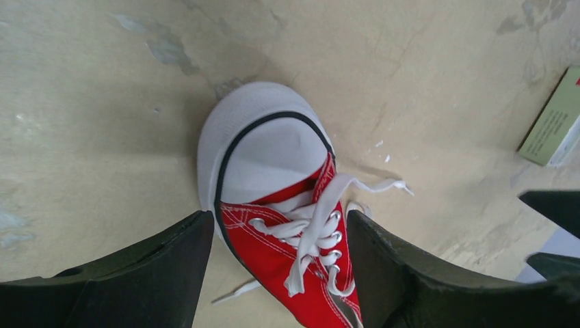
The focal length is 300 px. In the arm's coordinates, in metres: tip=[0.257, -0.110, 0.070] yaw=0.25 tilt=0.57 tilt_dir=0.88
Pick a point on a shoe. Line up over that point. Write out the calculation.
Shoe: pixel (272, 186)
Spot straight below the gripper: (265, 198)
Gap right in the picture ~ 0.004 m
Gap up in the picture ~ 0.007 m
Picture right, in the arm's axes = (cos(yaw), sin(yaw)) = (cos(0.25), sin(0.25)) = (0.969, 0.247)
Picture up, in the arm's axes = (-sin(yaw), cos(yaw)) = (-0.247, 0.969)
Move = gap right * picture right + gap up * picture up = 0.004 * (0.969, 0.247) + 0.007 * (-0.247, 0.969) = (0.002, 0.008) m
Target = tip + move = (0.257, -0.110) + (0.002, 0.008) = (0.259, -0.102) m
Length of the move = sqrt(0.002**2 + 0.008**2) = 0.008 m
Lined up before the move (within 0.02 m)? 0.008 < 0.02, so yes
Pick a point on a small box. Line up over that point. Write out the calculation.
Small box: pixel (550, 141)
Spot straight below the gripper: (265, 198)
Gap right in the picture ~ 0.356 m
Gap up in the picture ~ -0.044 m, after correcting for the viewing angle (in raw pixels, the point is above the landing spot)
Picture right, in the arm's axes = (cos(yaw), sin(yaw)) = (cos(0.25), sin(0.25)) = (0.969, 0.247)
Picture up, in the arm's axes = (-sin(yaw), cos(yaw)) = (-0.247, 0.969)
Move = gap right * picture right + gap up * picture up = 0.356 * (0.969, 0.247) + (-0.044) * (-0.247, 0.969) = (0.356, 0.045) m
Target = tip + move = (0.257, -0.110) + (0.356, 0.045) = (0.613, -0.065) m
Length of the move = sqrt(0.356**2 + 0.045**2) = 0.359 m
Lined up before the move (within 0.02 m)? 0.359 >= 0.02, so no
